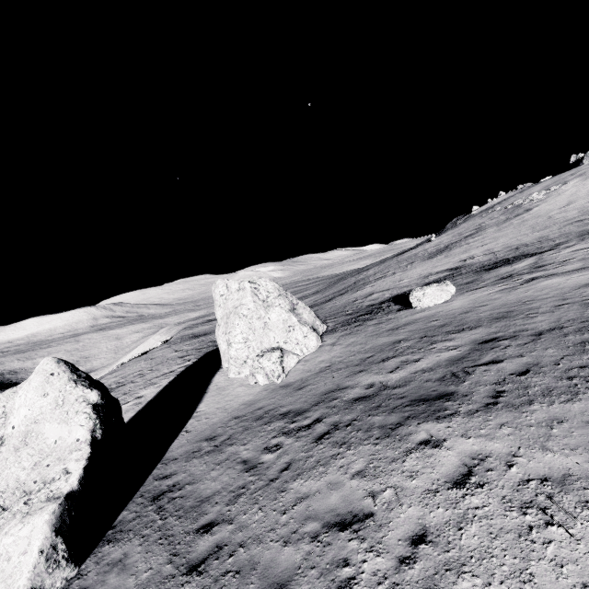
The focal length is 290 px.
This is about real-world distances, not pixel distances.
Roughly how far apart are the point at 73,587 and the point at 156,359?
34.4m

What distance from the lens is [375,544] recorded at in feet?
16.9

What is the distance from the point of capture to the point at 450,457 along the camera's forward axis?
608cm

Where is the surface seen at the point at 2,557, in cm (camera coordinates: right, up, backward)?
(-706, -635, -712)

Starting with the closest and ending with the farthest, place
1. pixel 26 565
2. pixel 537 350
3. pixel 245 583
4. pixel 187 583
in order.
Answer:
pixel 245 583, pixel 187 583, pixel 26 565, pixel 537 350

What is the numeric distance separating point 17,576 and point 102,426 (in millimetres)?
4072

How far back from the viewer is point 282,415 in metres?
11.4

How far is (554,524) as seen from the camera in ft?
14.4

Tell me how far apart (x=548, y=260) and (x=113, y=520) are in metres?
25.8

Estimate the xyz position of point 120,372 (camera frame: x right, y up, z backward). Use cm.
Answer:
(-2339, -1043, -3950)

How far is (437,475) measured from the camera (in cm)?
584

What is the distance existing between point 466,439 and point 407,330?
28.9 feet

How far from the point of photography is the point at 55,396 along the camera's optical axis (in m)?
10.5

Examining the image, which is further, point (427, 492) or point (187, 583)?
point (187, 583)

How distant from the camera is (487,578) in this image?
13.6ft

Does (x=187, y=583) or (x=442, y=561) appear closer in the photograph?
(x=442, y=561)

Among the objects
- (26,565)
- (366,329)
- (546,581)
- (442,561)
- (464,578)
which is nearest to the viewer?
(546,581)

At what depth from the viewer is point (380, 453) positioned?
704 centimetres

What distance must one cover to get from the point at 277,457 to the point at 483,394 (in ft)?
19.9

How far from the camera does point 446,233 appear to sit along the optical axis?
57.1 metres

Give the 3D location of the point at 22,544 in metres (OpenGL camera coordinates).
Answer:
(-6.69, -6.15, -7.25)

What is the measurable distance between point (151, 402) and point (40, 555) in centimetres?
1498
